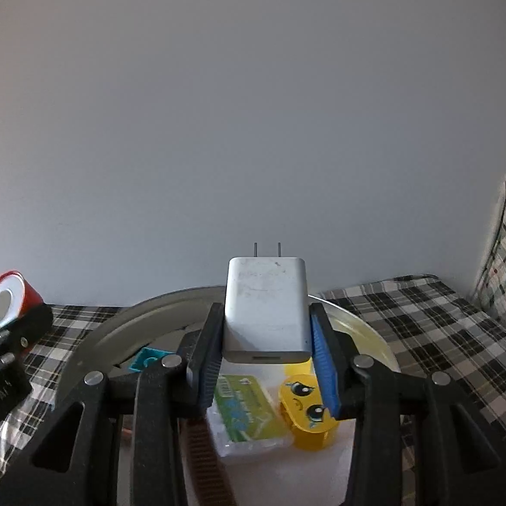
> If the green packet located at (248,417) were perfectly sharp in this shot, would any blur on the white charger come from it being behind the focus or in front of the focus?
in front of the focus
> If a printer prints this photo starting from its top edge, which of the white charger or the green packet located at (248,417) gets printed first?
the white charger
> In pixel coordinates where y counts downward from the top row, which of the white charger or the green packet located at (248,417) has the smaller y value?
the white charger
